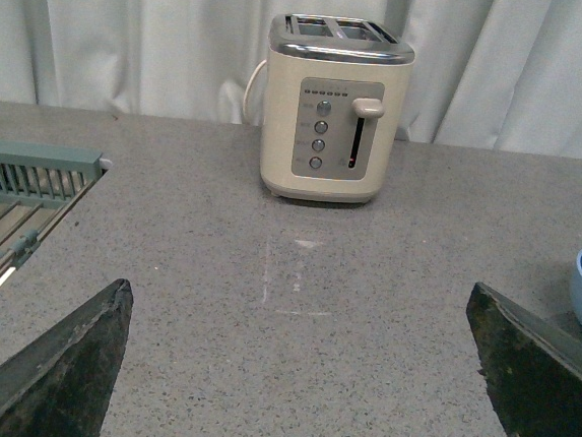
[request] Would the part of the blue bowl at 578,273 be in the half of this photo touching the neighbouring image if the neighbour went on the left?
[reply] No.
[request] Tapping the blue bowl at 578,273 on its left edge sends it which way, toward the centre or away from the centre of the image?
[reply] Away from the centre.
